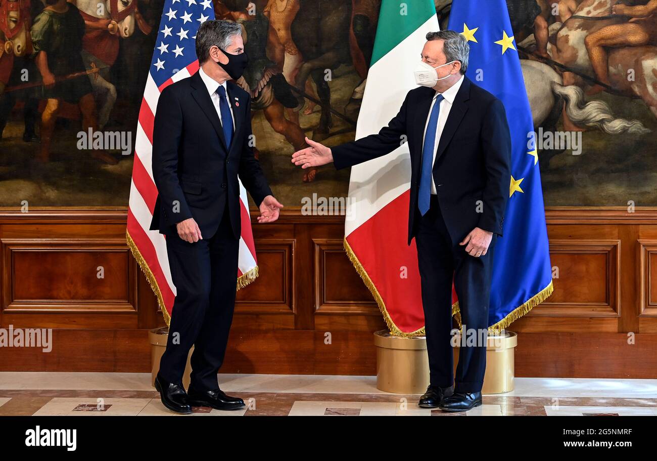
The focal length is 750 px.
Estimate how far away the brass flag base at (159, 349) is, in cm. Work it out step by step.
Opposite edges: (153, 329), (153, 386)
Real span ≈ 35.9 cm
Apparent span = 386 − 329 = 57 px
Distance from the camera = focal length × real span ÷ apparent span = 750 × 35.9 ÷ 57 = 472.4 cm
